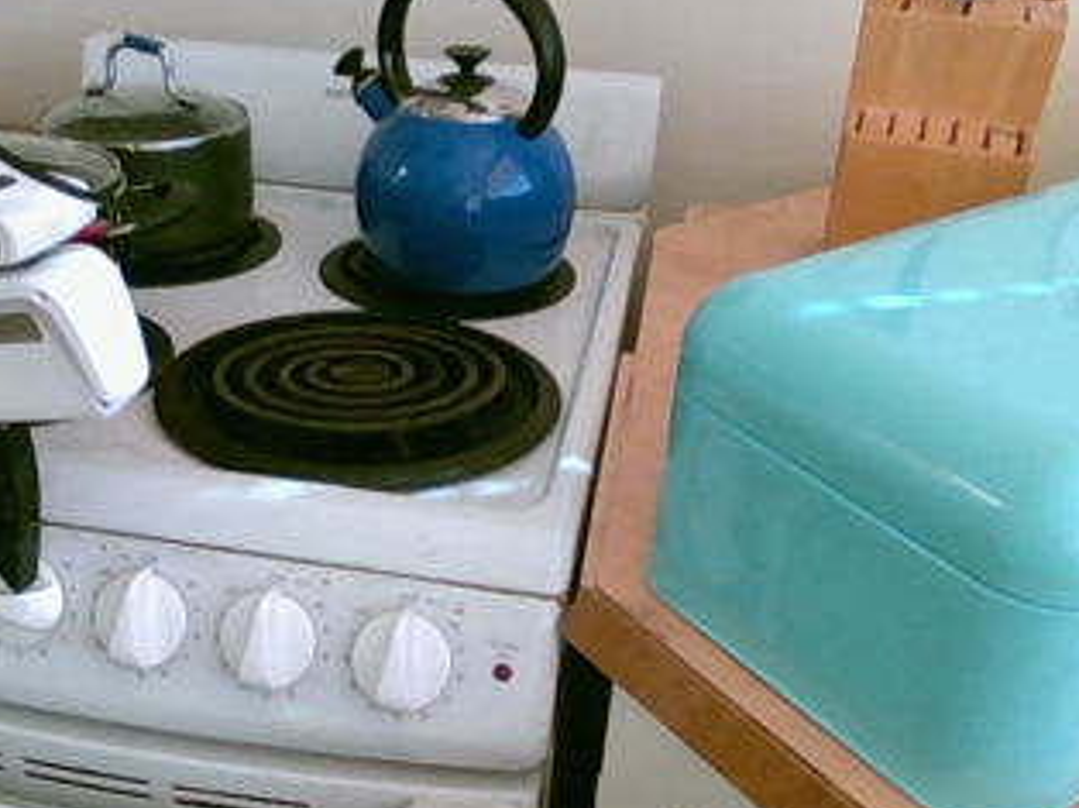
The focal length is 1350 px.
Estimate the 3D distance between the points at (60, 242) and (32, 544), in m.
0.174
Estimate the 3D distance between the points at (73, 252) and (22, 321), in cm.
3.9
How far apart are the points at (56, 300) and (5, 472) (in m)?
0.115
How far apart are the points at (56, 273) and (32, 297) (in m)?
0.015
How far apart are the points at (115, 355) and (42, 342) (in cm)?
3.3
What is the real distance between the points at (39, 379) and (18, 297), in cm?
4.0
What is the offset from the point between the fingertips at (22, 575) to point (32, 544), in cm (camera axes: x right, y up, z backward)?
0.7, 1.7, 0.8
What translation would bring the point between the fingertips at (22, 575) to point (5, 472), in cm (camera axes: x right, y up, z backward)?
0.2, 5.4, 3.9
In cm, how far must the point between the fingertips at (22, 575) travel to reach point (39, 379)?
13.2
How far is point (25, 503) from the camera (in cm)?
67.8
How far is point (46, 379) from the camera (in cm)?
61.2
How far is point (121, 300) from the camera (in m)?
0.614
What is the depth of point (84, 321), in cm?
58.9
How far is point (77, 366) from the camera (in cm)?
60.1
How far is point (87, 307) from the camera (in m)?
0.592
